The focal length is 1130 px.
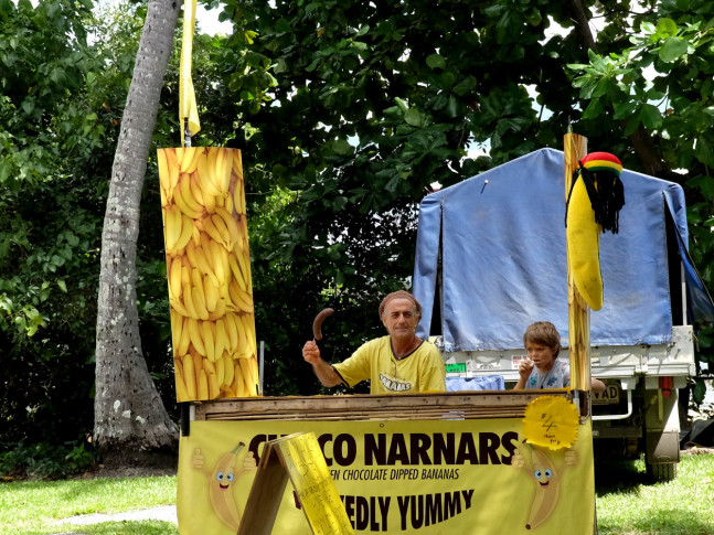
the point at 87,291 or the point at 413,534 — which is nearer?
the point at 413,534

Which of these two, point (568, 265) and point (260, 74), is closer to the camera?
point (568, 265)

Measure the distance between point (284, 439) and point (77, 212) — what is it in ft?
37.2

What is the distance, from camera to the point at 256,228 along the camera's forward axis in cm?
1818

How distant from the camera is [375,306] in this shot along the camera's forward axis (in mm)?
15927

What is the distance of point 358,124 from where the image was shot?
15.4 m

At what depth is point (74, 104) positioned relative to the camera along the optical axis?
50.7 feet

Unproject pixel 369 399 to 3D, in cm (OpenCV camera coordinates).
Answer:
(7, 72, 611)

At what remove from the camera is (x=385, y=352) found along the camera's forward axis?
7.01 m

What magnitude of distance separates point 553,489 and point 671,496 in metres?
4.03

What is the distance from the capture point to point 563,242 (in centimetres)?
1075

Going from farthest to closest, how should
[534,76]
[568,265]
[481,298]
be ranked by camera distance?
[534,76], [481,298], [568,265]

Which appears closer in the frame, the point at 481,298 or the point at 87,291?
the point at 481,298

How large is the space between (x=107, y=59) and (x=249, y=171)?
259cm

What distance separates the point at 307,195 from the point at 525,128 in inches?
118

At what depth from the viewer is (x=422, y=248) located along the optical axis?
37.2ft

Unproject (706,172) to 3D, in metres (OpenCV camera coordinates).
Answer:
(4.21, -1.14, 13.59)

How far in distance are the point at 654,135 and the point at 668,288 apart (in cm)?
470

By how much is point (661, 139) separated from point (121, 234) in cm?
728

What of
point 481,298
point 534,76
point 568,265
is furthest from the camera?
point 534,76

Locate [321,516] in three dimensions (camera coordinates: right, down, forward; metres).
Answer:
(-0.15, 1.06, 4.80)

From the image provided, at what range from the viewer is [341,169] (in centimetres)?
1481

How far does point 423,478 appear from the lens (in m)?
6.08
